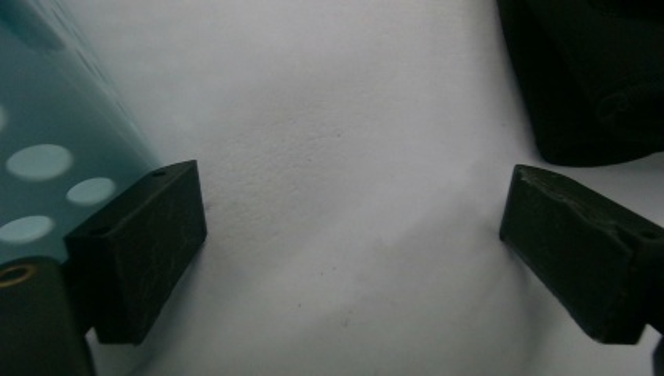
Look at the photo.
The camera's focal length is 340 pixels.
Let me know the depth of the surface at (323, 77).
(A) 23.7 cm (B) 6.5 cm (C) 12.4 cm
(C)
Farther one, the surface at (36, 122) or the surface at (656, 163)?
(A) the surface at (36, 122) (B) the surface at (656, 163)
(B)
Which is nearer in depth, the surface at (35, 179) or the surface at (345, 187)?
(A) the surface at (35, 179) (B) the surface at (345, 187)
(A)
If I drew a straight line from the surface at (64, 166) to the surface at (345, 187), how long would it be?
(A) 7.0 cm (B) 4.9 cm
(A)
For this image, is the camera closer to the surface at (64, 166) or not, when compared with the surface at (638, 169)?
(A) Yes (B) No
(A)
